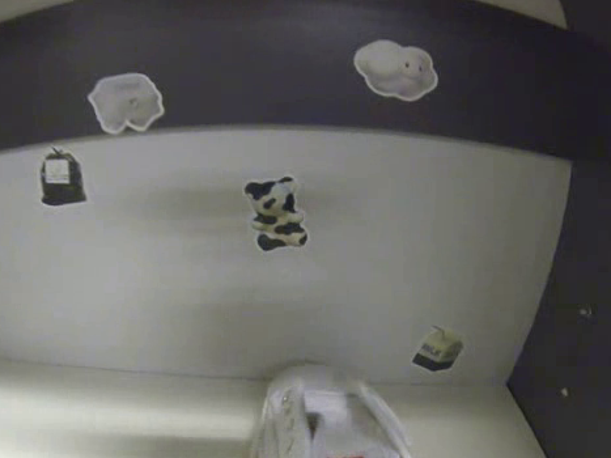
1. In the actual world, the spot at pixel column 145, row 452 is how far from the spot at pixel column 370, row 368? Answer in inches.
approx. 7.0 in
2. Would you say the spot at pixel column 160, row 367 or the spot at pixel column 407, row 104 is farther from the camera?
the spot at pixel column 160, row 367
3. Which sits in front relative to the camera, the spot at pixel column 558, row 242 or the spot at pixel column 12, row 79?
the spot at pixel column 12, row 79
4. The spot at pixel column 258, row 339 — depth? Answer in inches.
approx. 11.3 in
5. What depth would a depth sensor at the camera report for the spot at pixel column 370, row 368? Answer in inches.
approx. 11.7 in
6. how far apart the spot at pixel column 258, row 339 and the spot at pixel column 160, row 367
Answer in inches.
approx. 3.4 in
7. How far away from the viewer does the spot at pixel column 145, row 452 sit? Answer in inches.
approx. 8.4 in
